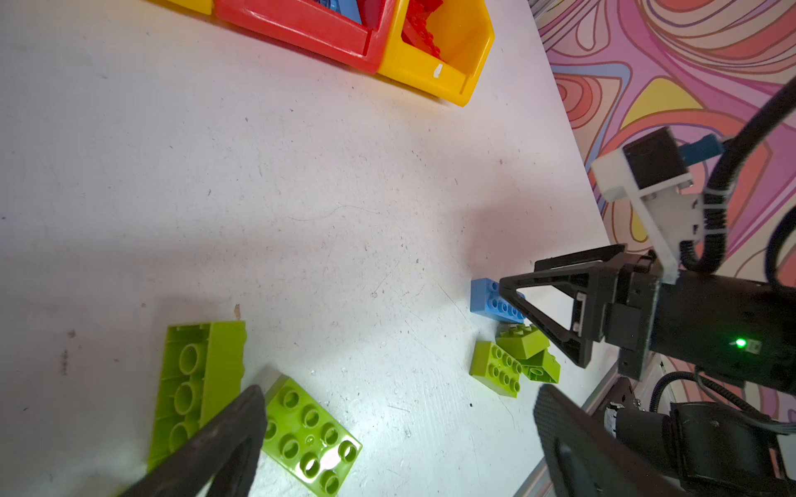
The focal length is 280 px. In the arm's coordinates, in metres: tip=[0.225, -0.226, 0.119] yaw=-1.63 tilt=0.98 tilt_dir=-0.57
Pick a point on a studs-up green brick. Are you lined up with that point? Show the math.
Studs-up green brick: at (308, 442)
Going straight down, the gripper lands at: (296, 380)
Error right in the image: about 0.005 m
Error up in the image: about -0.029 m
Image right, in the arm's axes = (cos(yaw), sin(yaw)) = (cos(-1.63), sin(-1.63)) = (-0.059, -0.998)
Image up, in the arm's axes = (-sin(yaw), cos(yaw)) = (0.998, -0.059)
Move = error right * image right + error up * image up = 0.005 * (-0.059, -0.998) + (-0.029) * (0.998, -0.059) = (-0.029, -0.003) m
New position = tip + move = (0.225, -0.226) + (-0.029, -0.003) = (0.196, -0.229) m
Length of the move = sqrt((-0.029)^2 + (-0.003)^2) = 0.029 m
Lined up (within 0.02 m)? 0.029 >= 0.02, so no
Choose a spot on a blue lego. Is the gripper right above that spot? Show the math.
Blue lego: at (487, 304)
Going straight down, the gripper lands at: (296, 380)
Error right in the image: about 0.171 m
Error up in the image: about 0.056 m
Image right, in the arm's axes = (cos(yaw), sin(yaw)) = (cos(-1.63), sin(-1.63)) = (-0.059, -0.998)
Image up, in the arm's axes = (-sin(yaw), cos(yaw)) = (0.998, -0.059)
Move = error right * image right + error up * image up = 0.171 * (-0.059, -0.998) + 0.056 * (0.998, -0.059) = (0.046, -0.174) m
New position = tip + move = (0.225, -0.226) + (0.046, -0.174) = (0.271, -0.400) m
Length of the move = sqrt(0.046^2 + (-0.174)^2) = 0.180 m
Lined up (within 0.02 m)? 0.180 >= 0.02, so no
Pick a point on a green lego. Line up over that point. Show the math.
Green lego: at (496, 370)
Going straight down, the gripper lands at: (296, 380)
Error right in the image: about 0.173 m
Error up in the image: about 0.000 m
Image right, in the arm's axes = (cos(yaw), sin(yaw)) = (cos(-1.63), sin(-1.63)) = (-0.059, -0.998)
Image up, in the arm's axes = (-sin(yaw), cos(yaw)) = (0.998, -0.059)
Move = error right * image right + error up * image up = 0.173 * (-0.059, -0.998) + 0.000 * (0.998, -0.059) = (-0.010, -0.173) m
New position = tip + move = (0.225, -0.226) + (-0.010, -0.173) = (0.215, -0.399) m
Length of the move = sqrt((-0.010)^2 + (-0.173)^2) = 0.173 m
Lined up already (within 0.02 m)? 0.173 >= 0.02, so no
